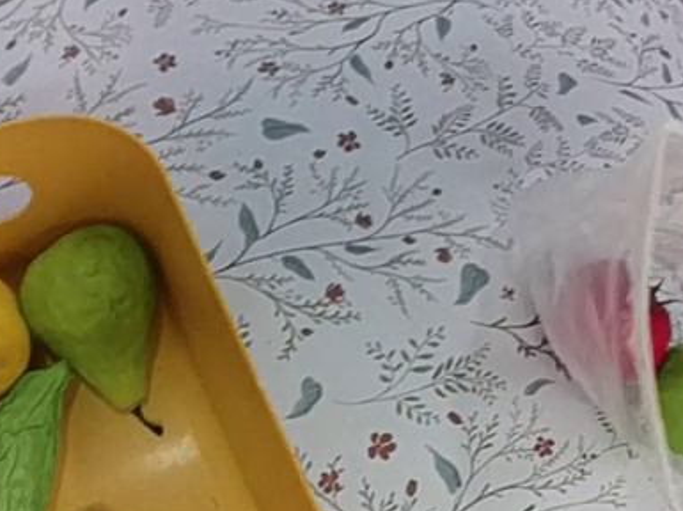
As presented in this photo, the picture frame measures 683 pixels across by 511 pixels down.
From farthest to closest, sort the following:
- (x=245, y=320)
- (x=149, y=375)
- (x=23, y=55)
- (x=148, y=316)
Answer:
(x=23, y=55)
(x=245, y=320)
(x=149, y=375)
(x=148, y=316)

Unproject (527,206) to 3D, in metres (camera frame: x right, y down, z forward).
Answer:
(0.132, -0.035, 0.415)

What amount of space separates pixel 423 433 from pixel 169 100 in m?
0.268

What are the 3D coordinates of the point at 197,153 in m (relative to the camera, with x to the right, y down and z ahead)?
(-0.092, -0.065, 0.376)

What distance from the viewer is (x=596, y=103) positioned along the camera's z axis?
1.591ft

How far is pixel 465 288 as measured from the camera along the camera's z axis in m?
0.379

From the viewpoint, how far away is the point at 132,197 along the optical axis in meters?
0.270

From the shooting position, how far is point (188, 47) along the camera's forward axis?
410 mm

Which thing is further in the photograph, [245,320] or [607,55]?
[607,55]

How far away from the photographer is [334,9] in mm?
457

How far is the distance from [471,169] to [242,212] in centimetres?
16.5

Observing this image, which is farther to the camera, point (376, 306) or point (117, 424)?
point (376, 306)

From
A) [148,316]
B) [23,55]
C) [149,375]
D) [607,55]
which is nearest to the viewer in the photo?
[148,316]

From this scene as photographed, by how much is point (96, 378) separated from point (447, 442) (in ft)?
0.643

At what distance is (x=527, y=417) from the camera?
350 mm

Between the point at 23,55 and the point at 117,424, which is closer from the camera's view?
the point at 117,424

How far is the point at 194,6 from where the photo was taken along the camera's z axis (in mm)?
428

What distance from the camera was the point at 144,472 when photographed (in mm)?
287

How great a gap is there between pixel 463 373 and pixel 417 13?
0.301 meters

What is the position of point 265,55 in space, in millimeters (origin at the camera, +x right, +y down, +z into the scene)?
(-57, -144, 421)

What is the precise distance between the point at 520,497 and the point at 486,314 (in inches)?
4.59

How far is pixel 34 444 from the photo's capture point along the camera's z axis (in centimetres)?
24.9

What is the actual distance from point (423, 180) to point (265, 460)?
23.3cm
